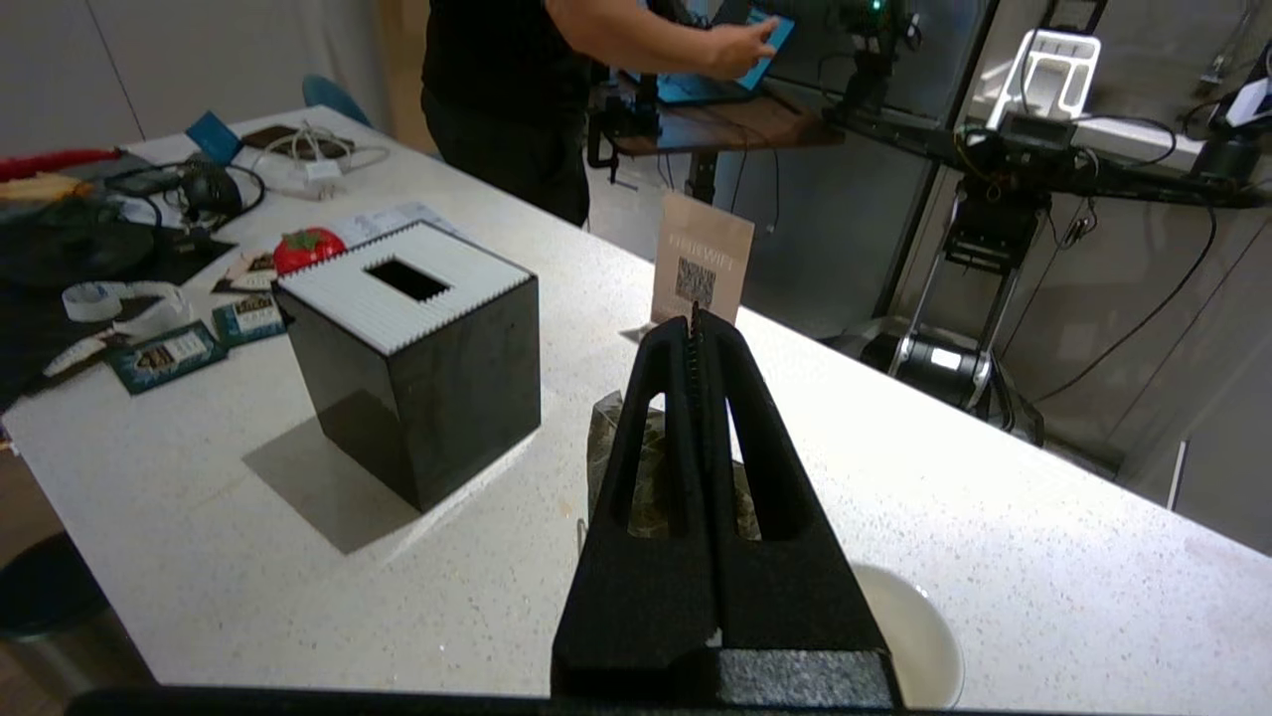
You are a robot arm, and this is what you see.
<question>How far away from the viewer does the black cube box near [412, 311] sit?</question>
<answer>Roughly 0.438m from the viewpoint.</answer>
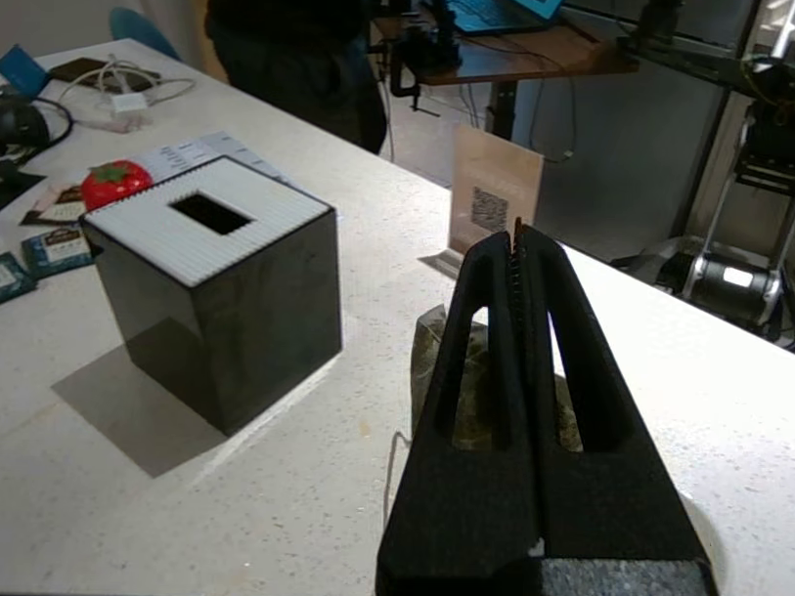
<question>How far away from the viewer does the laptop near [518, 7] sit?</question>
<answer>Roughly 1.613m from the viewpoint.</answer>
